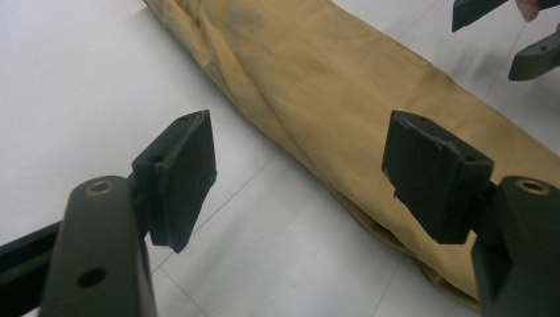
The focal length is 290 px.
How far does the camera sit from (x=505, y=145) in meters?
0.208

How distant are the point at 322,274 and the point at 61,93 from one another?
184 mm

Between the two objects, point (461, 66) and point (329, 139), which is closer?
point (329, 139)

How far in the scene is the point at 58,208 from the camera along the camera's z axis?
137mm

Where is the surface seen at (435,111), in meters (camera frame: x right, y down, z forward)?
(0.119, -0.035, 0.217)

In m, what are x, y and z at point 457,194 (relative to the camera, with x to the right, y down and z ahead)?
(0.048, 0.010, 0.077)

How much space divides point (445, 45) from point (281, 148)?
209mm

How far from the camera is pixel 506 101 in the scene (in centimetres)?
24.4

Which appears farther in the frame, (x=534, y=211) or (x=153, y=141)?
(x=153, y=141)

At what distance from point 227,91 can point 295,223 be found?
0.290 feet

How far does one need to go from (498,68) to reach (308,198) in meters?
0.244

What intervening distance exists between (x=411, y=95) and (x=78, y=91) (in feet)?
0.755

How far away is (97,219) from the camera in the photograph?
0.063 metres

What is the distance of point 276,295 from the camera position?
0.136 m

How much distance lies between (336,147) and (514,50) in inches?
10.71

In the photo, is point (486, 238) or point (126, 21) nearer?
point (486, 238)

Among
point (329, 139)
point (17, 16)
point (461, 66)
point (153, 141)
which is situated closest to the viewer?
point (153, 141)

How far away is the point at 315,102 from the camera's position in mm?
155

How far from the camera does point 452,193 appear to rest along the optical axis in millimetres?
77

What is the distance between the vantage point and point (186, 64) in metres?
0.203

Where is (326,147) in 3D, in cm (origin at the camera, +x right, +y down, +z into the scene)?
(2.5, -0.6, 15.1)

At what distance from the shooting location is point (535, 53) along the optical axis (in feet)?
0.519

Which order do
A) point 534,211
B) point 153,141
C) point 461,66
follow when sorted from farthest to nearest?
1. point 461,66
2. point 153,141
3. point 534,211
